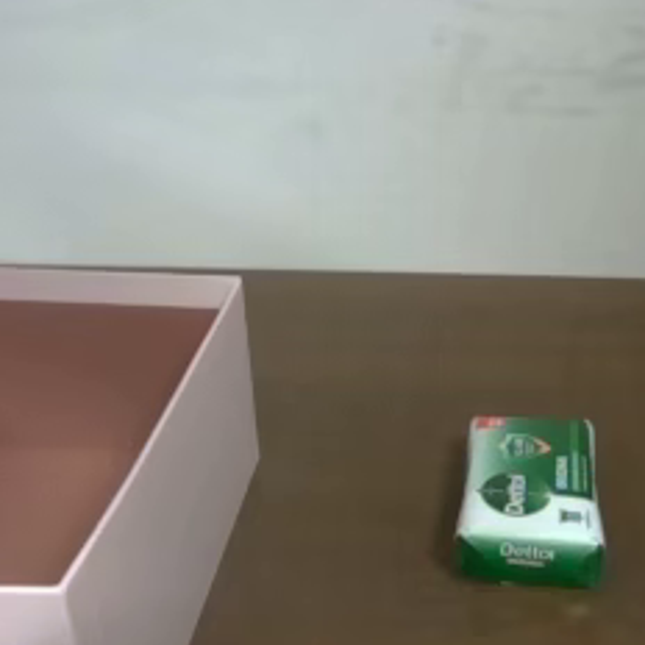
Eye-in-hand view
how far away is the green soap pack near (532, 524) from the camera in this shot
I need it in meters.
0.347 m
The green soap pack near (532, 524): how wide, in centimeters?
5.3 cm
